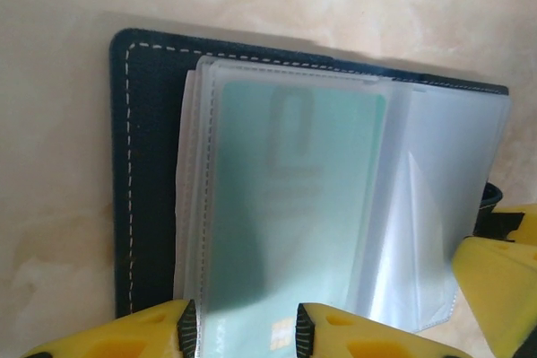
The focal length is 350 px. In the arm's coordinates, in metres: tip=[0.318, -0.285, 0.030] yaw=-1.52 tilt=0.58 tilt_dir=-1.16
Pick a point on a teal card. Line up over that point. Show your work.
Teal card: pixel (295, 159)
Going straight down, the gripper lands at: (236, 307)
Offset right in the picture: about 0.016 m
Offset up in the picture: about 0.041 m
Picture right, in the arm's axes = (cos(yaw), sin(yaw)) = (cos(-1.52), sin(-1.52)) = (0.051, -0.999)
Picture up, in the arm's axes = (-sin(yaw), cos(yaw)) = (0.999, 0.051)
Move = offset right * picture right + offset up * picture up = 0.016 * (0.051, -0.999) + 0.041 * (0.999, 0.051) = (0.042, -0.014) m
Goal = tip + move = (0.318, -0.285) + (0.042, -0.014) = (0.360, -0.299) m
Length of the move = sqrt(0.042^2 + (-0.014)^2) = 0.044 m
Lined up before moving (within 0.02 m)? 0.044 >= 0.02, so no
